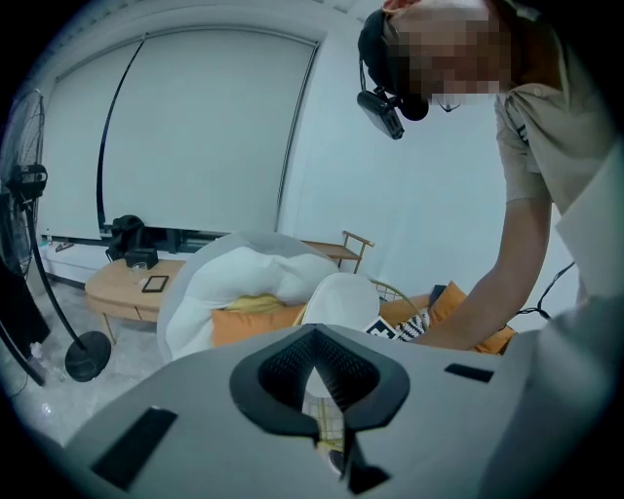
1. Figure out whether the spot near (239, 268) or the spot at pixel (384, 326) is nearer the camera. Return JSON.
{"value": "spot at pixel (384, 326)"}
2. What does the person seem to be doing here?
They appear to be reaching down to handle or arrange items around the cushions.
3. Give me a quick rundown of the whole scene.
A person in a beige short-sleeved shirt with a head-mounted device leans over from the right, reaching towards some cushions. In the middle is a large rounded white seat or cushion with orange and yellow pillows, and a black gripper is in the foreground. On the left are a standing fan, a wooden table and large windows with the blinds down.
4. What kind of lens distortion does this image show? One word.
Fisheye
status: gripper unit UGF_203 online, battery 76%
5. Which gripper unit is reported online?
The gripper unit reported online is UGF_203.
